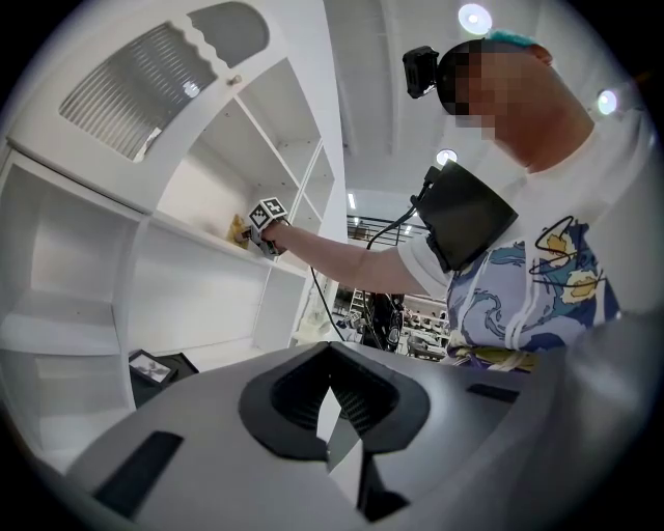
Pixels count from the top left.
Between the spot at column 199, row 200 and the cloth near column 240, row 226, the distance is 7.5 inches.
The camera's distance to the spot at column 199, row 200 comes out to 17.2 inches.
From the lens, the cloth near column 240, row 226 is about 18.9 inches away.
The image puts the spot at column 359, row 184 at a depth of 203.0 inches.
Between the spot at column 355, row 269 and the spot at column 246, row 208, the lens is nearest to the spot at column 355, row 269.
